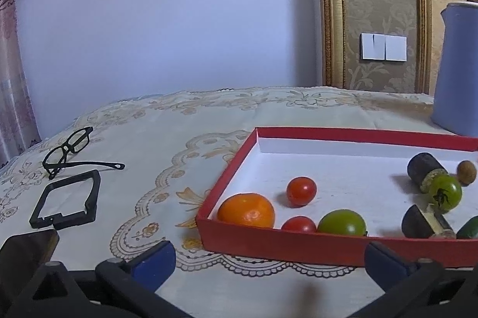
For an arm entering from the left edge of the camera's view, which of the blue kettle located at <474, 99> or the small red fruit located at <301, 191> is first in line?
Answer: The small red fruit
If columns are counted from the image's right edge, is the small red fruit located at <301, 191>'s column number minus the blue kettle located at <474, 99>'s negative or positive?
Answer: Positive
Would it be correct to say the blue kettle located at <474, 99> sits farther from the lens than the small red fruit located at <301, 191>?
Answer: Yes
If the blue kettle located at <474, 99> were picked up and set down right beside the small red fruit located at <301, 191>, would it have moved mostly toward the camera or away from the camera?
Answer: Toward the camera
